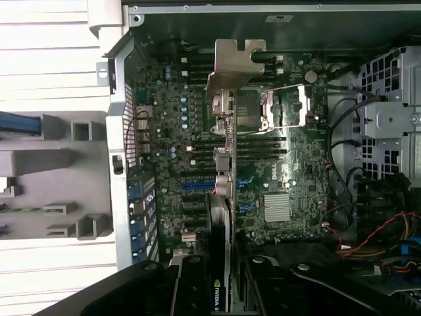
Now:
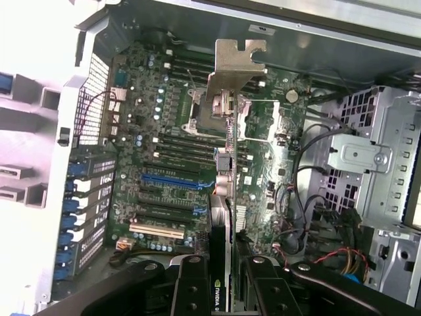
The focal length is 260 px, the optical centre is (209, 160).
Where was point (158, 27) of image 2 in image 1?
[171, 38]
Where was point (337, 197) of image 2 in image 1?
[376, 165]
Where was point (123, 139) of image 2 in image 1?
[158, 154]
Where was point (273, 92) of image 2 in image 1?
[292, 77]
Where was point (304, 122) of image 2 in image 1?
[327, 99]
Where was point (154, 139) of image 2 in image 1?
[187, 148]
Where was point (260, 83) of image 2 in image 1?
[278, 71]
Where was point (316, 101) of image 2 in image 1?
[334, 76]
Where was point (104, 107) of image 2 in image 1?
[135, 128]
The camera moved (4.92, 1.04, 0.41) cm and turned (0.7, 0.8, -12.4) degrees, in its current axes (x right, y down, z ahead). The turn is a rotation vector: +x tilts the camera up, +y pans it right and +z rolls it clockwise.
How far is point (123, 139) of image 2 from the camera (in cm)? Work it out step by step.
Same point in image 1: (158, 154)
Lens distortion: small
Without the rotation = (158, 154) rotated by (-0.7, -0.8, 12.4) degrees = (156, 146)
Disparity in x = 156 - 123 = 33 px
Pixels from centre = 156 - 209 = -53 px
Depth = (focal length * move right - pixels from centre * move ahead) / disparity = (260 * 4.92 - (-53) * 0.41) / 33 = (1279.2 - (-21.73)) / 33 = 1300.93 / 33 = 39.4 cm
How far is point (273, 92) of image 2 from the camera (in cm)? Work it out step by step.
Same point in image 1: (292, 77)
Lens distortion: small
Without the rotation = (292, 77) rotated by (-0.7, -0.8, 12.4) degrees = (303, 100)
Disparity in x = 303 - 273 = 30 px
Pixels from centre = 303 - 209 = 94 px
Depth = (focal length * move right - pixels from centre * move ahead) / disparity = (260 * 4.92 - 94 * 0.41) / 30 = (1279.2 - 38.54) / 30 = 1240.66 / 30 = 41.4 cm
